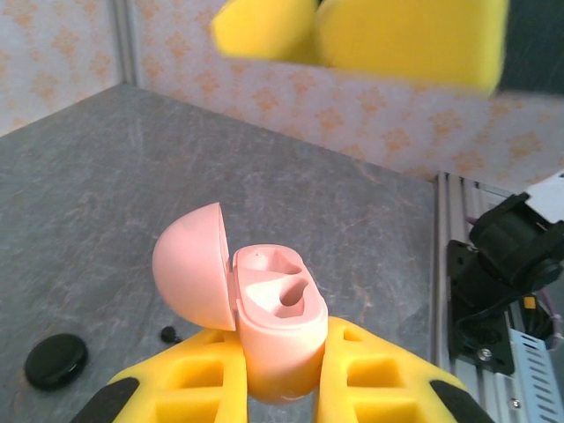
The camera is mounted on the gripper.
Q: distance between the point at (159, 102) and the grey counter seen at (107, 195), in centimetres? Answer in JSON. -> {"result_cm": 31.1}
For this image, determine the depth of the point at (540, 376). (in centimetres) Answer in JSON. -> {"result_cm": 38.9}
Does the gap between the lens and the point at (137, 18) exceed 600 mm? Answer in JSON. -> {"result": true}
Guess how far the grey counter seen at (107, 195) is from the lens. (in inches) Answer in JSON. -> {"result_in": 19.5}
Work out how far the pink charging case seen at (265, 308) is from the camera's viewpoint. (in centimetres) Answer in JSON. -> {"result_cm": 7.7}
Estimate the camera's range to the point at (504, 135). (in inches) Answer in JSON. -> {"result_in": 24.3}
